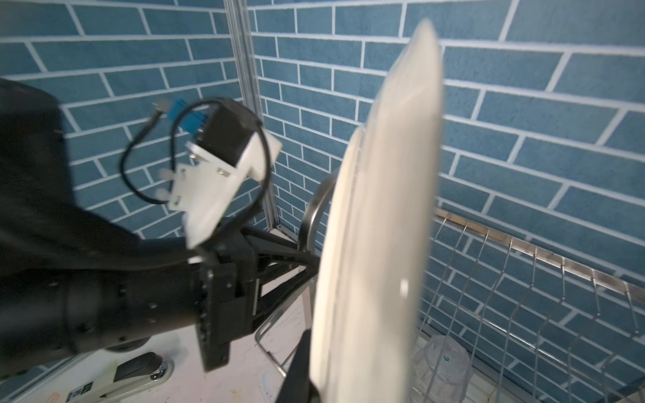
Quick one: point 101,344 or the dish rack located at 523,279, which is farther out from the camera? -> The more distant is the dish rack located at 523,279.
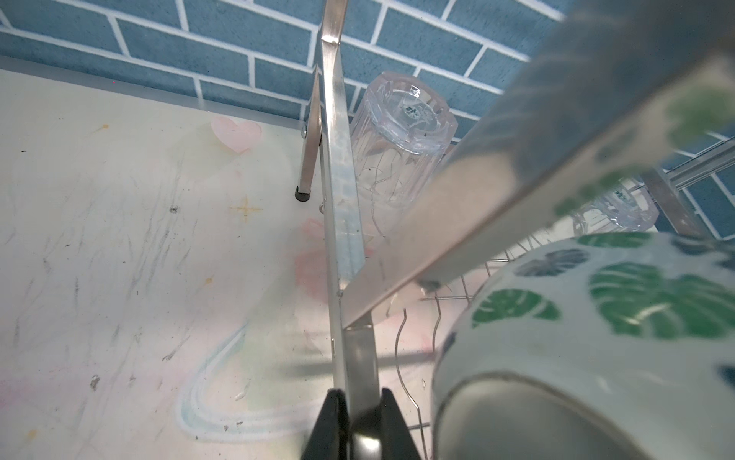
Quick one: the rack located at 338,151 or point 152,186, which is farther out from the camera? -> The more distant is point 152,186.
